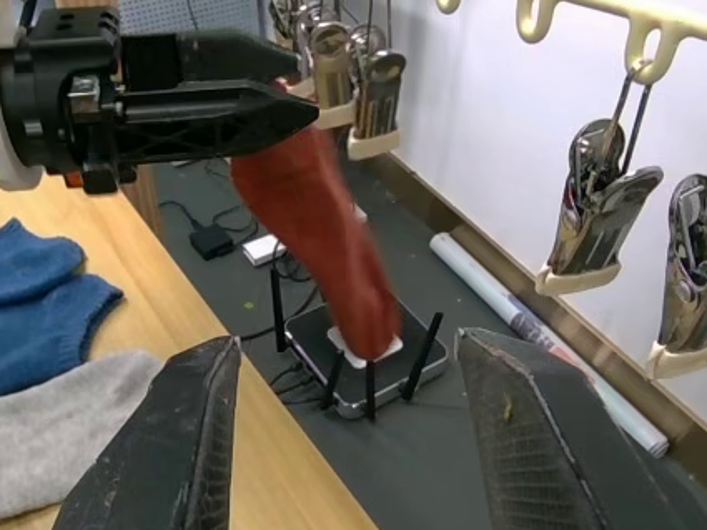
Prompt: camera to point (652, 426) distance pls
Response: Roughly 1142 mm.

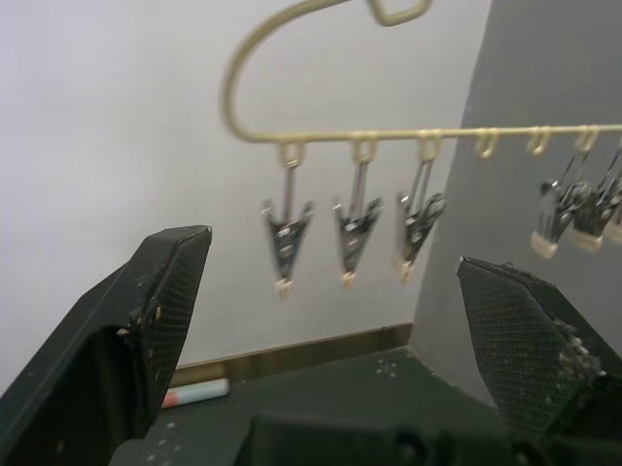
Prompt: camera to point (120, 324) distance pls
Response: Roughly 62 mm.

